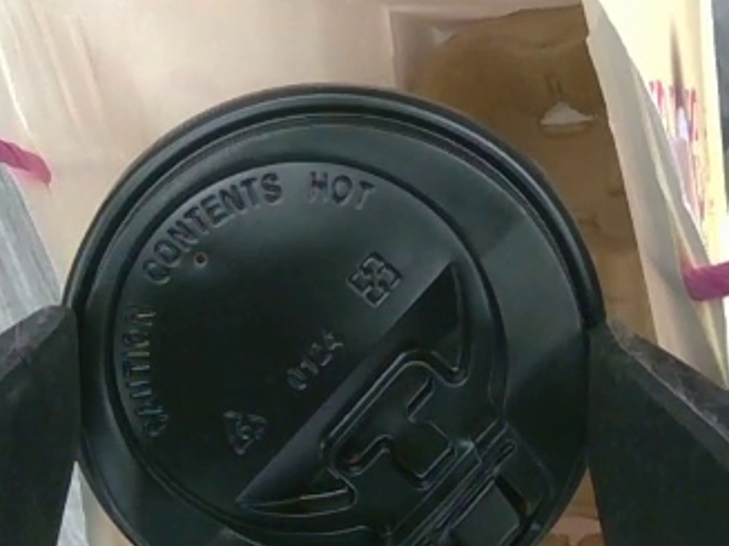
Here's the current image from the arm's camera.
Question: Report the point-to-point distance between the surface at x=710, y=504 and the surface at x=12, y=455.
Answer: The distance is about 78mm.

Question: which is nearer, the surface at x=710, y=504 or the surface at x=203, y=440
Answer: The surface at x=710, y=504 is closest.

Question: Along the camera's optical axis, how much farther is the surface at x=268, y=264 than the surface at x=12, y=455?
Answer: My estimate is 27mm.

